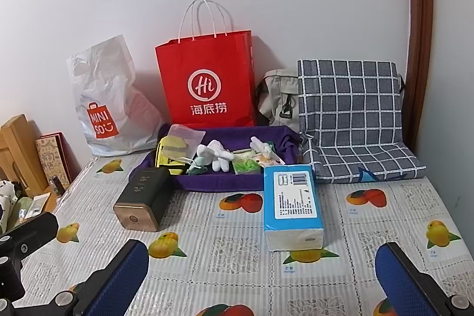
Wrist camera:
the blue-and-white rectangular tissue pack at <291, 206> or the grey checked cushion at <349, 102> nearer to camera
The blue-and-white rectangular tissue pack sits closer.

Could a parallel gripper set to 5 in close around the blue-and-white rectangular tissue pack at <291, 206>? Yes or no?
Yes.

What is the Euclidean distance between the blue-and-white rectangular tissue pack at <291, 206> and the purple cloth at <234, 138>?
I'd say 33.2 cm.

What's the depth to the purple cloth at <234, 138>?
I'd estimate 69.2 cm.

